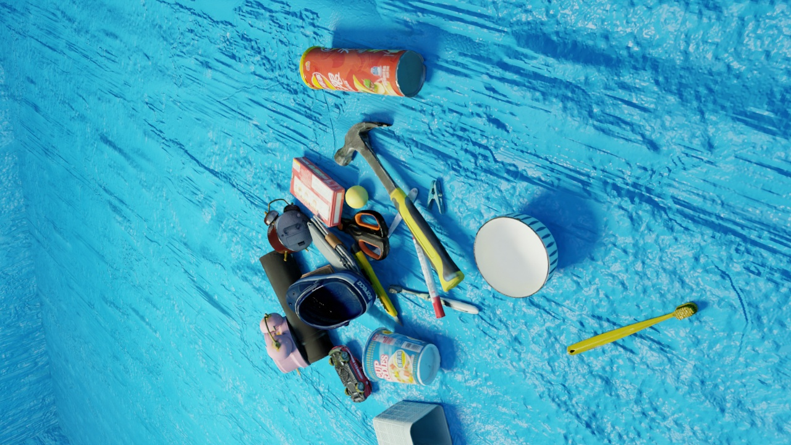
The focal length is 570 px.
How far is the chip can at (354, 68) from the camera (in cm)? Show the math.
Edge pixels: (299, 69), (425, 74)
Actual size parallel to the image plane ~ 20.0 cm
Size in the image = sqrt((425 - 299)**2 + (74 - 69)**2) = 126 px
Distance from the camera = focal length * actual size / size in the image = 570 * 20.0 / 126 = 90.5 cm
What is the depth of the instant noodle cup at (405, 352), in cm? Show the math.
Edge pixels: (362, 356), (440, 356)
Actual size parallel to the image plane ~ 13.6 cm
Size in the image = 440 - 362 = 78 px
Distance from the camera = focal length * actual size / size in the image = 570 * 13.6 / 78 = 99.4 cm
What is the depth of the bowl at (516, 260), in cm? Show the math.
Edge pixels: (473, 255), (558, 255)
Actual size parallel to the image plane ~ 11.7 cm
Size in the image = 558 - 473 = 85 px
Distance from the camera = focal length * actual size / size in the image = 570 * 11.7 / 85 = 78.5 cm
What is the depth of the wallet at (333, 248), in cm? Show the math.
Edge pixels: (312, 216), (360, 273)
Actual size parallel to the image plane ~ 13.9 cm
Size in the image = sqrt((360 - 312)**2 + (273 - 216)**2) = 75 px
Distance from the camera = focal length * actual size / size in the image = 570 * 13.9 / 75 = 105.6 cm
